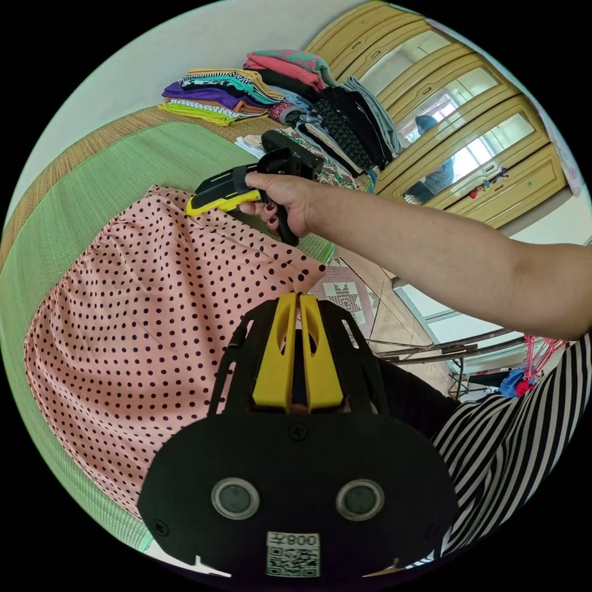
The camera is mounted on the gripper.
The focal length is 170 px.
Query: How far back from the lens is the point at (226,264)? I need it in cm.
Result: 25.1 centimetres
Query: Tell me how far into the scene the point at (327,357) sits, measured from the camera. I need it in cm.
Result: 8.1 centimetres
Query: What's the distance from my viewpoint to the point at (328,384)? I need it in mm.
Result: 69 millimetres
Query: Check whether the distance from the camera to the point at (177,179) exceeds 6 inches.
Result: Yep
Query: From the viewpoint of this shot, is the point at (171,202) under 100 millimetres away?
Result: Nope
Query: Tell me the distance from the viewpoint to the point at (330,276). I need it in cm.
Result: 125.3 centimetres
